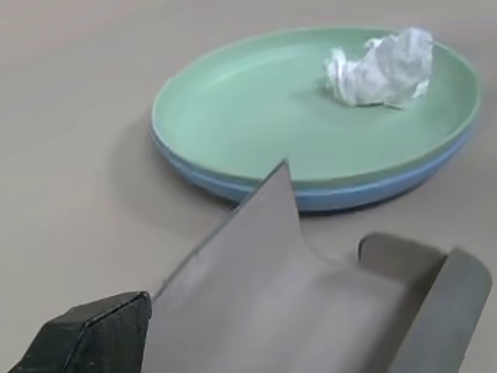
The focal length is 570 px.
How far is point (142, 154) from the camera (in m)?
0.348
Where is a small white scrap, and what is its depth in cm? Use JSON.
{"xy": [390, 76], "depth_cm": 35.5}
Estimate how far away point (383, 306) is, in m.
0.228
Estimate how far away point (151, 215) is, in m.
0.303
